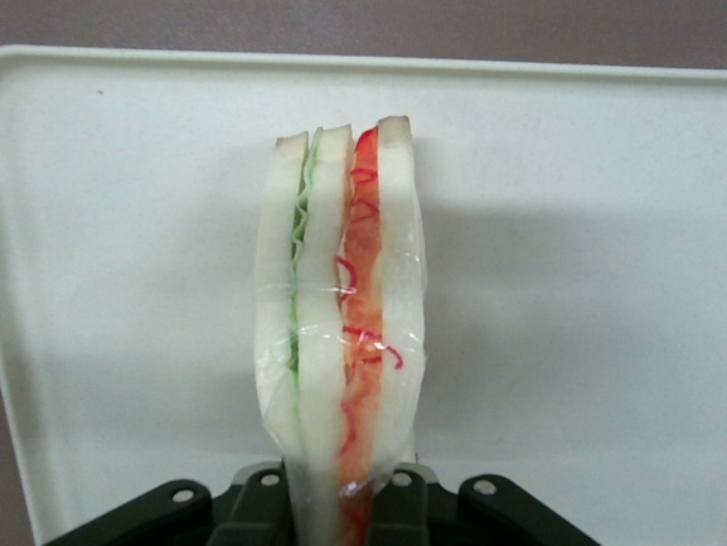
How far away does the tray at (x=600, y=293) sit from the point where this was shot? Report lengths in cm. Answer: The tray at (x=600, y=293) sits 22.2 centimeters from the camera.
how far behind point (x=358, y=158), depth-wise, is point (x=455, y=82)? Report lengths in cm. Answer: Compared with point (x=358, y=158), point (x=455, y=82) is farther from the lens by 4.0 centimeters.
Can you tell how much farther the camera is from point (x=587, y=528) than from the sandwich at (x=340, y=342)? Report lengths in cm. Answer: From the viewpoint, point (x=587, y=528) is farther than the sandwich at (x=340, y=342) by approximately 13.2 centimeters.
In this image, which is closer: point (x=363, y=407) or point (x=669, y=23)? Answer: Of point (x=363, y=407) and point (x=669, y=23), the lower depth value goes to point (x=363, y=407).
Depth reading at point (x=503, y=72)? Report lengths in cm. Answer: The distance from the camera to point (x=503, y=72) is 19.7 centimeters.
